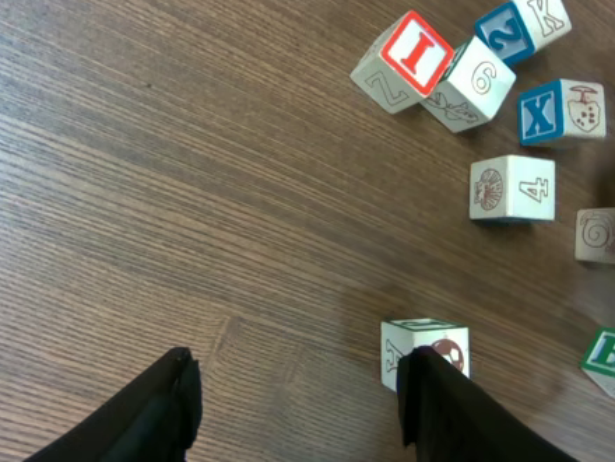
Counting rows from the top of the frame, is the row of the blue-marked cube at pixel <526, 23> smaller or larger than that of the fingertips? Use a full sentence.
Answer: The row number is smaller for the blue-marked cube at pixel <526, 23>.
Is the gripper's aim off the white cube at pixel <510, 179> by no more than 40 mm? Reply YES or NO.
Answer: NO
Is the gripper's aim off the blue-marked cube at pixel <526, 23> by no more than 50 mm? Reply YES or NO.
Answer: NO
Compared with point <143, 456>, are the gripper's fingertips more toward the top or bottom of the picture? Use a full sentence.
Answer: The gripper's fingertips are closer to the top edge than point <143, 456>.
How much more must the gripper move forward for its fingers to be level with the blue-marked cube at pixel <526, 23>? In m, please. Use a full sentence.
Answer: Looking down the gripper's axis, the fingertips are behind the blue-marked cube at pixel <526, 23> by 0.173 m.
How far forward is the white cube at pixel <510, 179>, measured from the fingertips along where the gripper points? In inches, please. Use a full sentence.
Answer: Along the tool axis, the white cube at pixel <510, 179> sits beyond the tool tip by 5.1 in.
